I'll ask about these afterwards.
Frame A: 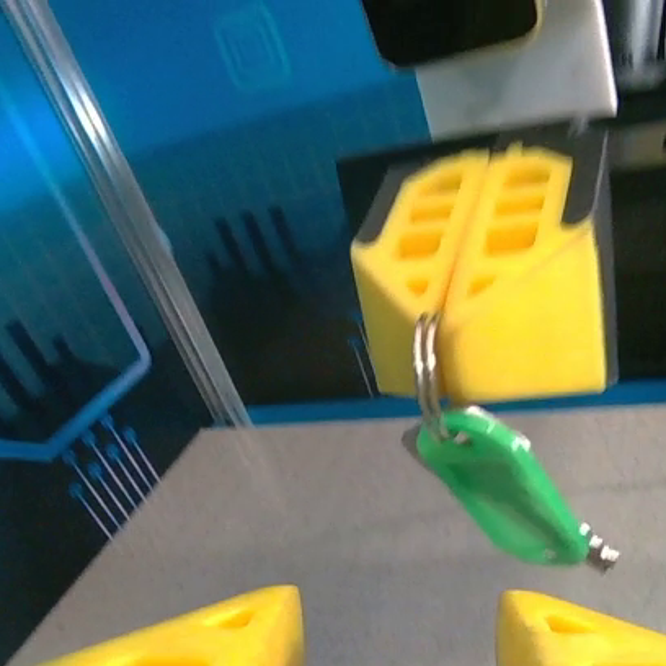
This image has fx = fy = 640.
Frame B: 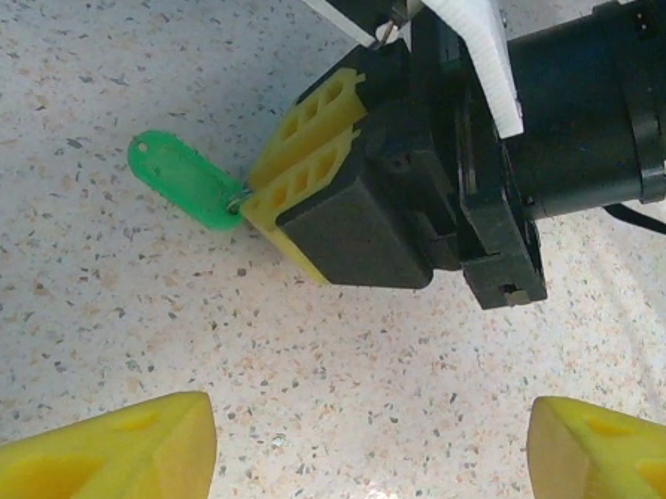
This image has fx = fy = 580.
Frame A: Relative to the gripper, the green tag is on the right.
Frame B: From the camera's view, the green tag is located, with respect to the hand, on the left.
